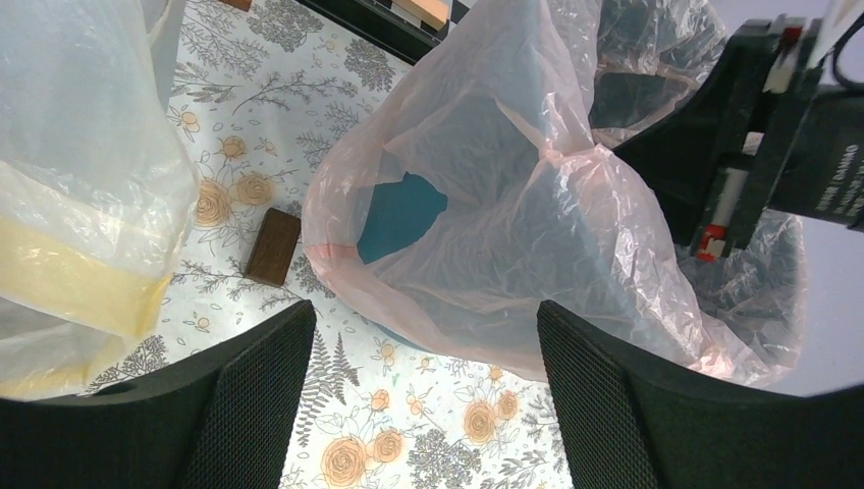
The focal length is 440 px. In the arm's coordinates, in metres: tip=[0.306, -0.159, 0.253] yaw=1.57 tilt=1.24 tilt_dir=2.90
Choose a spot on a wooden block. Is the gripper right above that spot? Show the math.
Wooden block: at (274, 247)
Where the gripper would land: (256, 345)
Offset right in the picture: about 0.002 m
Offset up in the picture: about 0.077 m
Picture right, in the arm's axes = (cos(yaw), sin(yaw)) = (cos(1.57), sin(1.57)) = (0.001, 1.000)
Picture up, in the arm's axes = (-sin(yaw), cos(yaw)) = (-1.000, 0.001)
Move = offset right * picture right + offset up * picture up = 0.002 * (0.001, 1.000) + 0.077 * (-1.000, 0.001) = (-0.077, 0.002) m
Target = tip + move = (0.306, -0.159) + (-0.077, 0.002) = (0.229, -0.157) m
Length of the move = sqrt((-0.077)^2 + 0.002^2) = 0.077 m
Lined up (within 0.02 m)? 0.077 >= 0.02, so no
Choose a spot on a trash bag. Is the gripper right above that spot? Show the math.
Trash bag: at (553, 75)
Where the gripper would land: (256, 345)
Offset right in the picture: about 0.024 m
Offset up in the picture: about 0.076 m
Picture right, in the arm's axes = (cos(yaw), sin(yaw)) = (cos(1.57), sin(1.57)) = (0.001, 1.000)
Picture up, in the arm's axes = (-sin(yaw), cos(yaw)) = (-1.000, 0.001)
Move = offset right * picture right + offset up * picture up = 0.024 * (0.001, 1.000) + 0.076 * (-1.000, 0.001) = (-0.076, 0.024) m
Target = tip + move = (0.306, -0.159) + (-0.076, 0.024) = (0.230, -0.135) m
Length of the move = sqrt((-0.076)^2 + 0.024^2) = 0.080 m
Lined up (within 0.02 m)? 0.080 >= 0.02, so no
